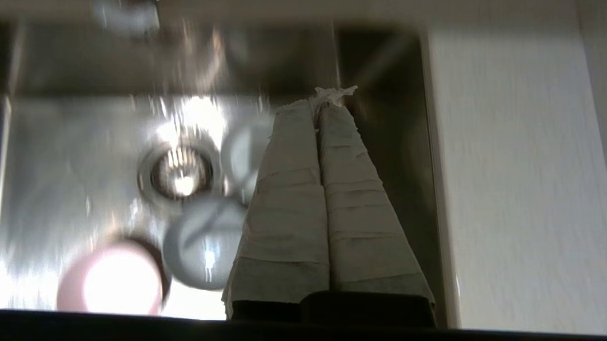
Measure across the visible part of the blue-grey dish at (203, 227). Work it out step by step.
Actual span ≈ 12.1 cm
Endpoints: (189, 287), (212, 194)
Apparent span = √((212 - 189)² + (287 - 194)²) = 96 px
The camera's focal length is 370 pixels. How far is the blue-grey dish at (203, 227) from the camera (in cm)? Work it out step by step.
Depth = focal length × actual span / apparent span = 370 × 12.1 / 96 = 46.6 cm
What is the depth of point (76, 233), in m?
0.47
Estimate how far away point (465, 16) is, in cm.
33.3
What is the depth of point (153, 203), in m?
0.49
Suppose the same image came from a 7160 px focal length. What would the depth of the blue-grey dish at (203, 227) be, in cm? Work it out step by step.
Depth = focal length × actual span / apparent span = 7160 × 12.1 / 96 = 902.5 cm
